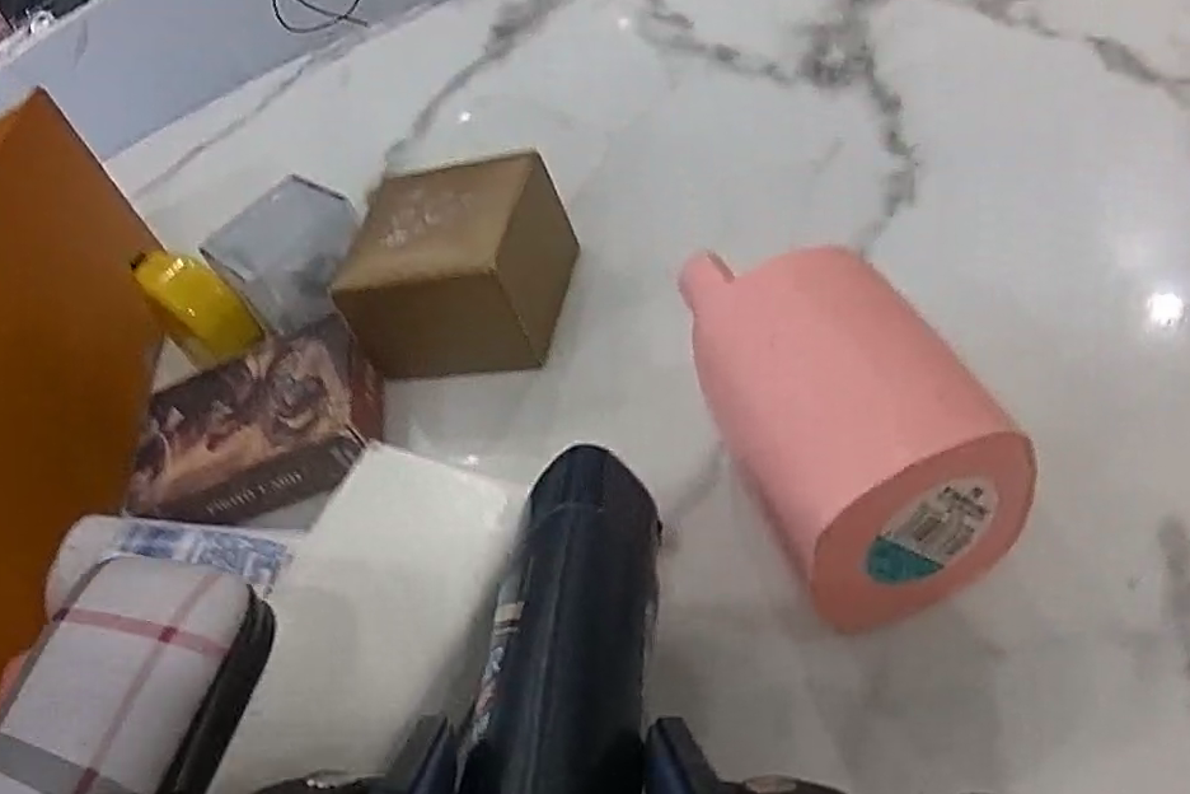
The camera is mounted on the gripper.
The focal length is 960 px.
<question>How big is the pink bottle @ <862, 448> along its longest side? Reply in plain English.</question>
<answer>The maximum extent of the pink bottle @ <862, 448> is roughly 87 millimetres.</answer>
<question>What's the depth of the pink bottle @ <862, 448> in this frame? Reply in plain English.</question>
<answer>In this image, the depth of the pink bottle @ <862, 448> is roughly 174 millimetres.</answer>
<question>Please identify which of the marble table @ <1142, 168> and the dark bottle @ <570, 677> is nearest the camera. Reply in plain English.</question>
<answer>Of the two, the marble table and the dark bottle @ <570, 677>, the one nearest the camera is the dark bottle.</answer>
